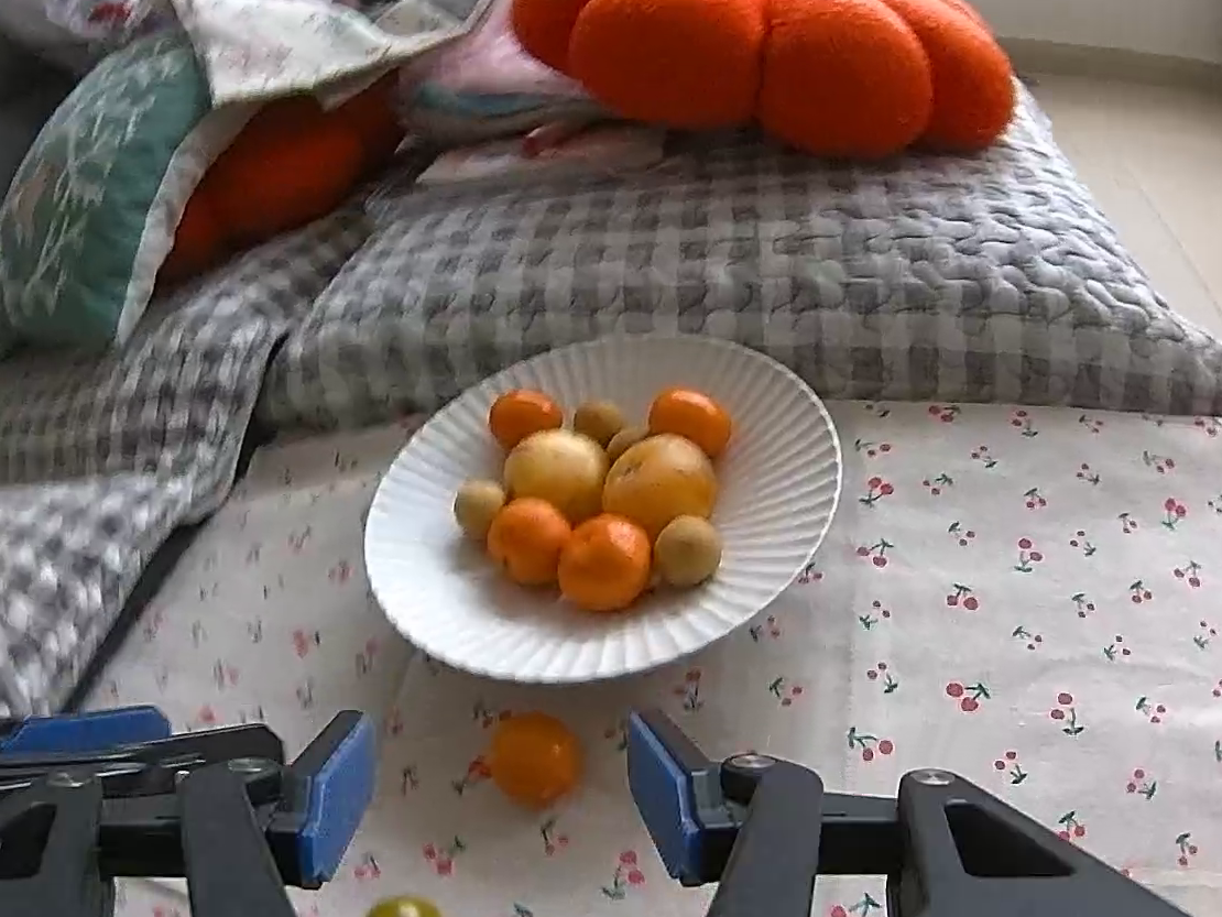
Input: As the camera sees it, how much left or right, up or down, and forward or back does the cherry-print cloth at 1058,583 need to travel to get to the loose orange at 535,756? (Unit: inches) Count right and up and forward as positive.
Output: (-8.7, -2.3, 0.1)
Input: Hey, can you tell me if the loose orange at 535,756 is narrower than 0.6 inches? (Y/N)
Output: N
